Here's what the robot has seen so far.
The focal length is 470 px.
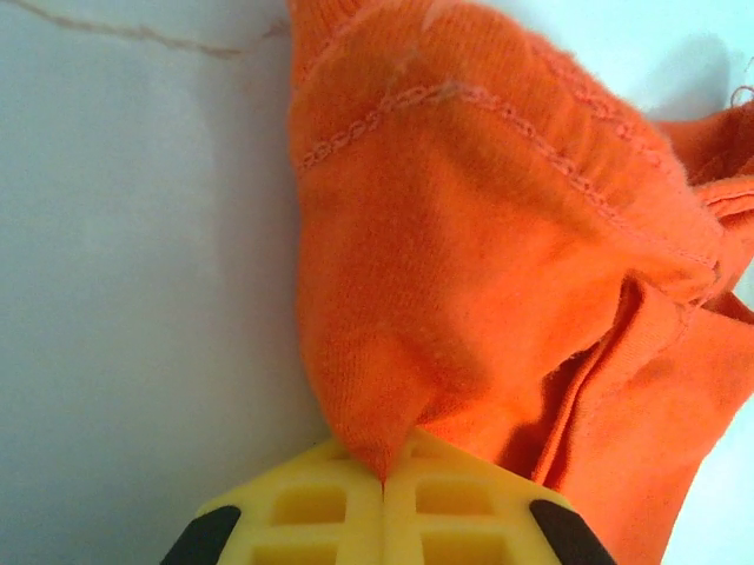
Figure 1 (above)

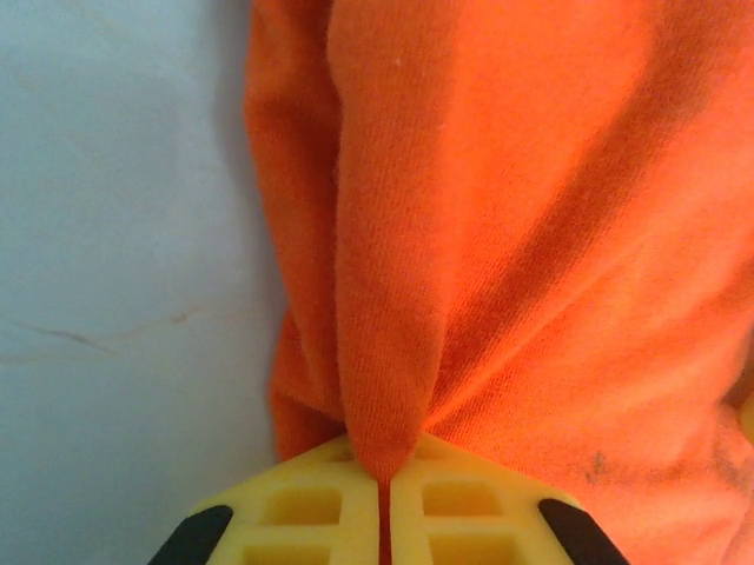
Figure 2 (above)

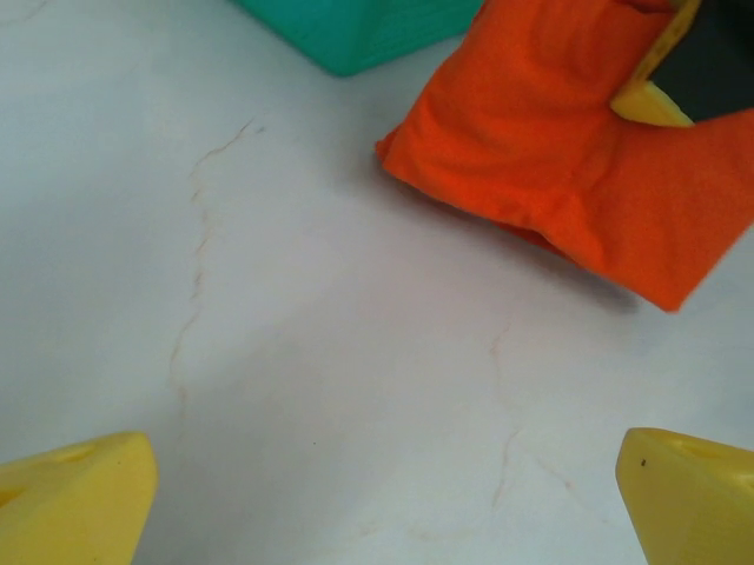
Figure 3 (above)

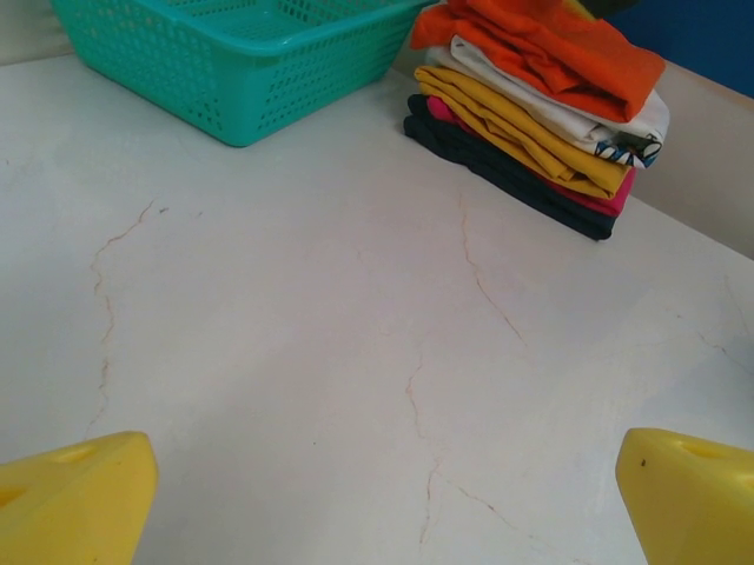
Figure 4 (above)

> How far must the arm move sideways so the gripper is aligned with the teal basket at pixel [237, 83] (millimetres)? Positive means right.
-106
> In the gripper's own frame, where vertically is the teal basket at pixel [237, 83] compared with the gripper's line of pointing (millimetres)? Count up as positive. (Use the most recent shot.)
+57
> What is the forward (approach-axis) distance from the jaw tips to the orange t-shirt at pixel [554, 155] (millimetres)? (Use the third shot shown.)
195
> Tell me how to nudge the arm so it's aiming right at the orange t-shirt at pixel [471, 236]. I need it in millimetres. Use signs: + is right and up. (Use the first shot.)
+12, +49
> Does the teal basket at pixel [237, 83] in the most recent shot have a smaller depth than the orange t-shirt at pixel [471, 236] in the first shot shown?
No
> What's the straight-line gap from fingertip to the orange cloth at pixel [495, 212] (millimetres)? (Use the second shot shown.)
53
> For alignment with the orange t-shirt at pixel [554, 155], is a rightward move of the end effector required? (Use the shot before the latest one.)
Yes
